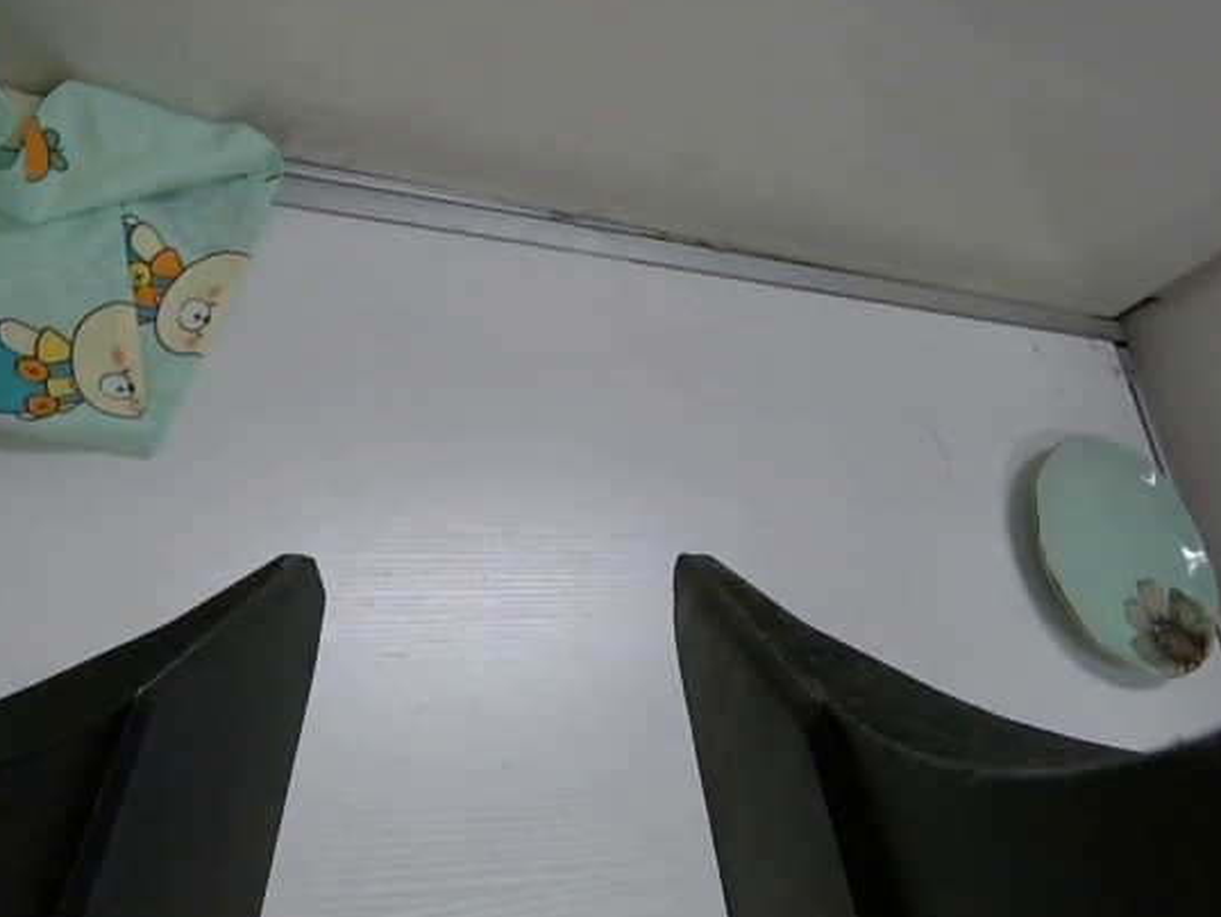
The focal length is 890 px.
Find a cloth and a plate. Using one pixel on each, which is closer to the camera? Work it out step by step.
Cloth: pixel (17, 262), depth ≈ 46.3 cm
Plate: pixel (1122, 550), depth ≈ 72.3 cm
Compare the depths: 46.3 < 72.3
Closer: cloth
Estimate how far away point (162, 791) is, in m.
0.087
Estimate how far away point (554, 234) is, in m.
0.613
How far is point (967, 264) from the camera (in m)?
0.751
